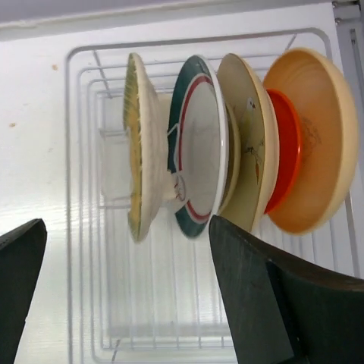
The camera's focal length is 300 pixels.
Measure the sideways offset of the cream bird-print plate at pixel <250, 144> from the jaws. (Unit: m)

right 0.121

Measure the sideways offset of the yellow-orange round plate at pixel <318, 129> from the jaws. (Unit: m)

right 0.171

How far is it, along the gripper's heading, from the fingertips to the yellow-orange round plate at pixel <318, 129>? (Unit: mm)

130

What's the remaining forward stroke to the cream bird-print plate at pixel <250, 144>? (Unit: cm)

14.6

